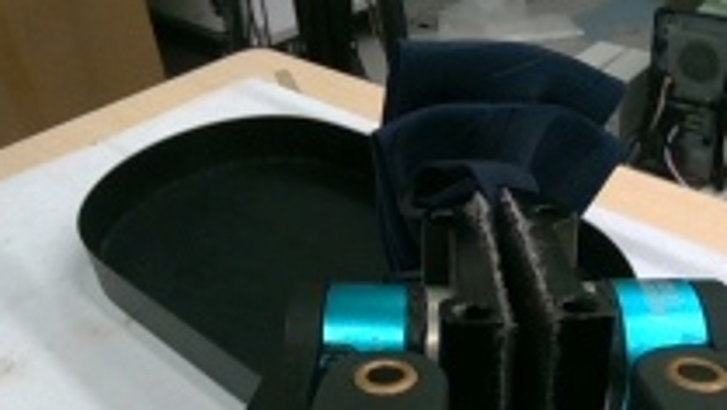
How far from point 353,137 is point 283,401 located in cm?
35.6

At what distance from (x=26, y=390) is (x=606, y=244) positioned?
25.6 centimetres

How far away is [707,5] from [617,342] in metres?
1.497

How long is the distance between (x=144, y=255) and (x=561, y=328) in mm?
353

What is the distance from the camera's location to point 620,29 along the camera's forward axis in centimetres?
223.8

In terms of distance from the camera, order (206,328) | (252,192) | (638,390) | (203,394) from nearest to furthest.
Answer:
(638,390) → (203,394) → (206,328) → (252,192)

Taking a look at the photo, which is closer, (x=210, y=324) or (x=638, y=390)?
(x=638, y=390)

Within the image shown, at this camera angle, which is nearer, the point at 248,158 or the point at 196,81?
the point at 248,158

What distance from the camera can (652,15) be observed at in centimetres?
231.0

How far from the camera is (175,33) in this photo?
242.6 centimetres

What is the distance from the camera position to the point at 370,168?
42.8 cm

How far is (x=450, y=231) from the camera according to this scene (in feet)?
0.338

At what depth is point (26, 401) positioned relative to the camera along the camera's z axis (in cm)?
32.2

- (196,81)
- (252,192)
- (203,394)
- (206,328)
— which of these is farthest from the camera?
(196,81)

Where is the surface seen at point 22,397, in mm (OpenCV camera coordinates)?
(-143, 82, 324)

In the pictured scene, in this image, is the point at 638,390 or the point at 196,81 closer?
the point at 638,390

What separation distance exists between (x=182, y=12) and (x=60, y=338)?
2.166 metres

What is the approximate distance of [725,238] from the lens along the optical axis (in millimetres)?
377

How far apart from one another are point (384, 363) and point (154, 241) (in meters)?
0.359

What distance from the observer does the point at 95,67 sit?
6.284ft

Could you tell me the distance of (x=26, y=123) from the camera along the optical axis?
1851 millimetres

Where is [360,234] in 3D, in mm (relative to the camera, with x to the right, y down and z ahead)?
(-1, 16, 391)

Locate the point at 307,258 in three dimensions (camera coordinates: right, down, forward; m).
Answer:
(-0.027, 0.027, 0.381)
